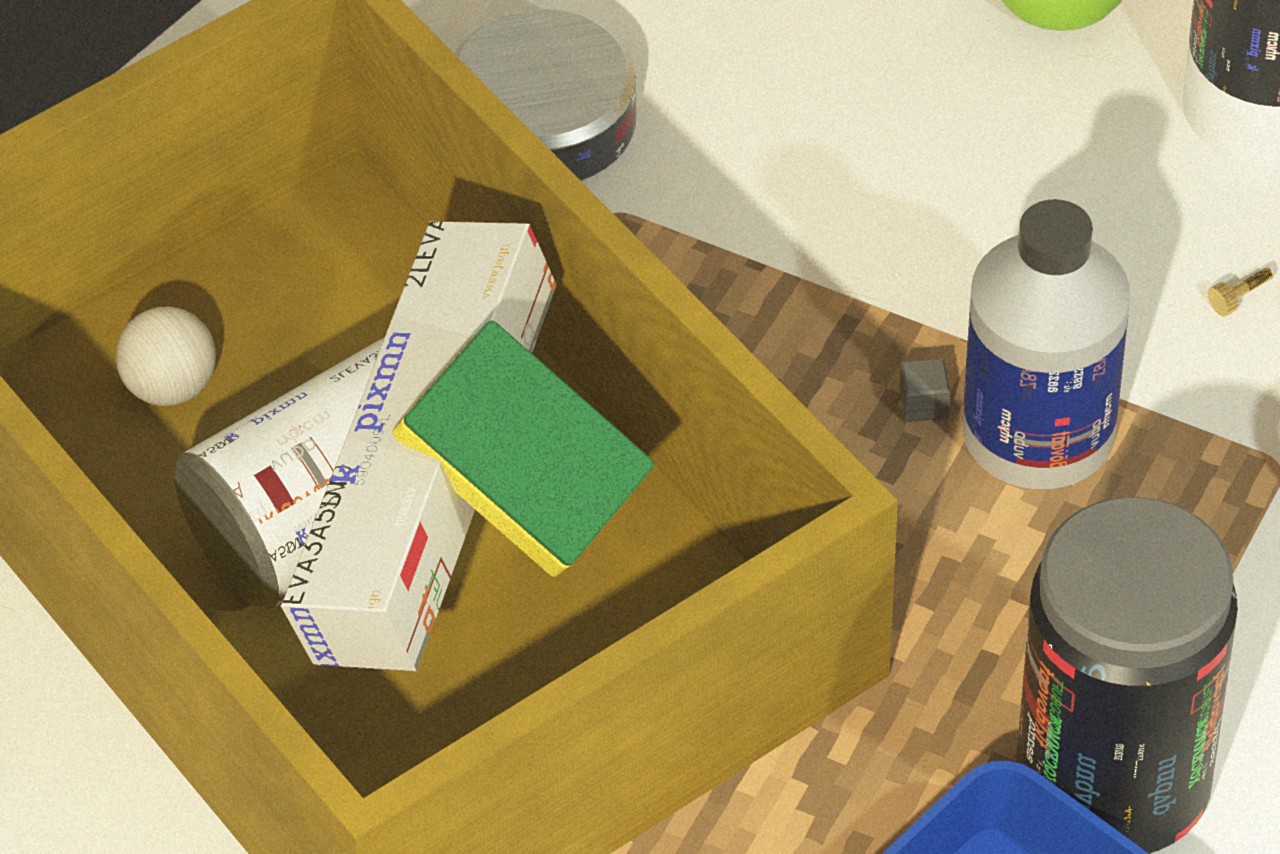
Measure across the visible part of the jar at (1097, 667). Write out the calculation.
Actual size ≈ 7.8 cm
Edge pixels: (1025, 657), (1226, 687)
Size in pixels = sqrt((1226 - 1025)^2 + (687 - 657)^2) = 203 px
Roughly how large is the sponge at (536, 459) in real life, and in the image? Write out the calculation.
Actual size ≈ 8.8 cm
Edge pixels: (440, 375), (607, 522)
Size in pixels = sqrt((607 - 440)^2 + (522 - 375)^2) = 222 px
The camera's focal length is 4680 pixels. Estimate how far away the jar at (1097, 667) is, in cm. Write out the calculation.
Depth = focal length * actual size / size in pixels = 4680 * 7.8 / 203 = 179.8 cm
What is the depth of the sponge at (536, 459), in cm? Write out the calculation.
Depth = focal length * actual size / size in pixels = 4680 * 8.8 / 222 = 185.5 cm
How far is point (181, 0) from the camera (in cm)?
308.7
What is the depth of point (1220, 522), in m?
1.981
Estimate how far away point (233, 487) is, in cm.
190.4
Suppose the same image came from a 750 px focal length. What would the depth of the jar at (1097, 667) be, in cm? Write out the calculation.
Depth = focal length * actual size / size in pixels = 750 * 7.8 / 203 = 28.8 cm
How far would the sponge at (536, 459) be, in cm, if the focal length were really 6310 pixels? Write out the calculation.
Depth = focal length * actual size / size in pixels = 6310 * 8.8 / 222 = 250.1 cm
